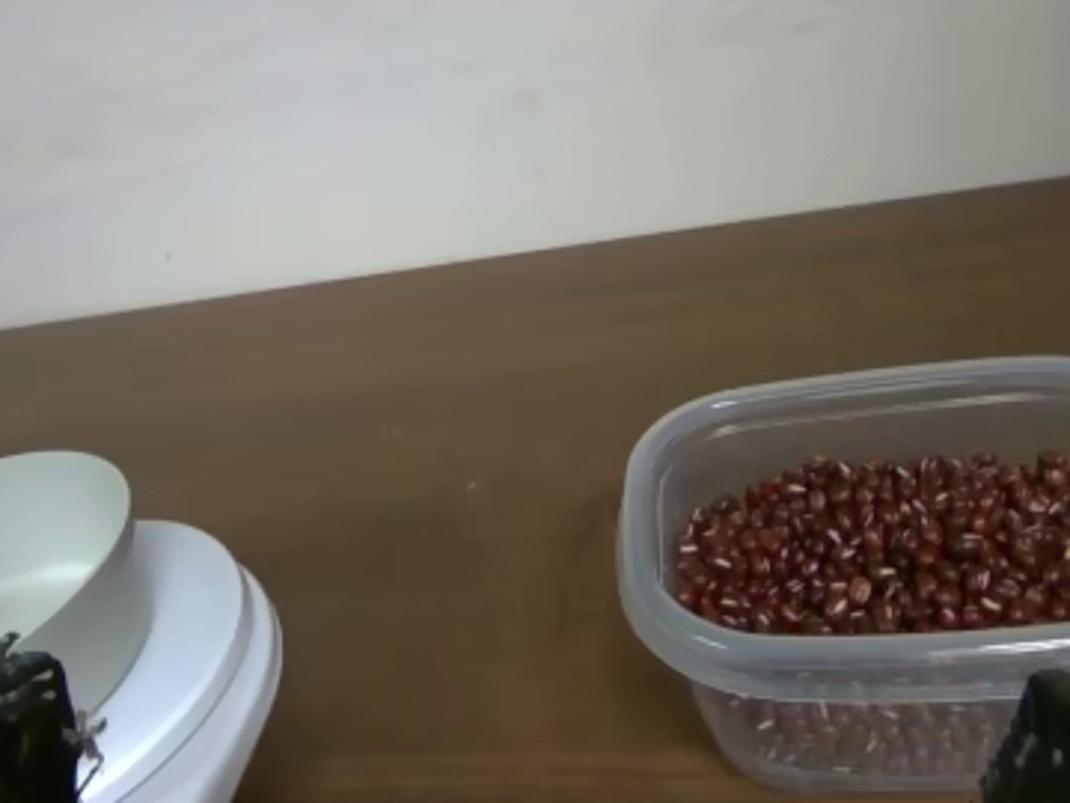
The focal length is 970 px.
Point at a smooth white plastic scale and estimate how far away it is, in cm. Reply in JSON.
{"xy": [185, 712], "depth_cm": 28.5}
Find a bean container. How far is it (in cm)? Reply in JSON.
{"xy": [839, 712], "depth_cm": 22.9}
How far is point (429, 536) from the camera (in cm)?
39.6
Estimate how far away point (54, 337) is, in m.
0.662
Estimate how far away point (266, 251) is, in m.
0.647
